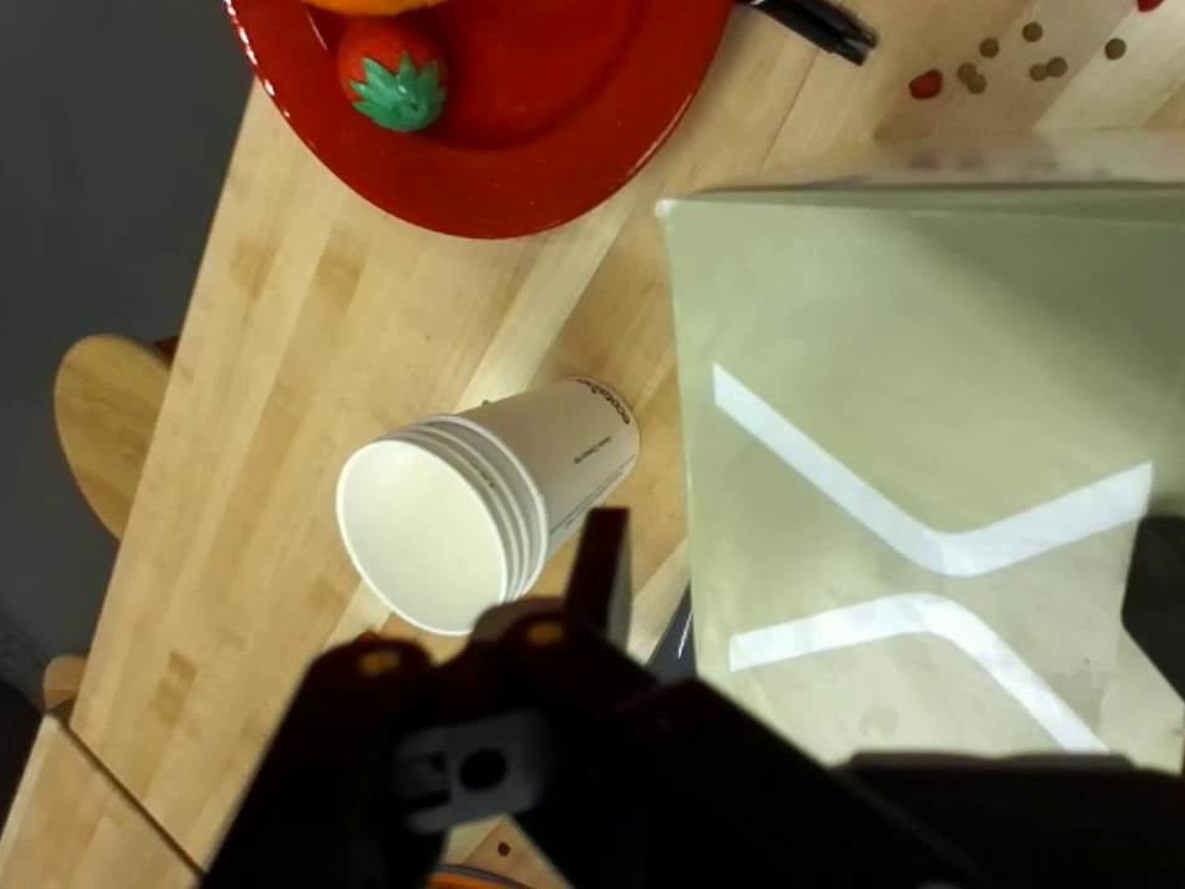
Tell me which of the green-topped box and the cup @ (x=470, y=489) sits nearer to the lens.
The green-topped box
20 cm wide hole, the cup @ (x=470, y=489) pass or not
Yes
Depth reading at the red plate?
36.1 cm
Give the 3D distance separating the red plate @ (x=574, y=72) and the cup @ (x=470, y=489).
17.3 cm
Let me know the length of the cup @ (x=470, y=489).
13.0 cm
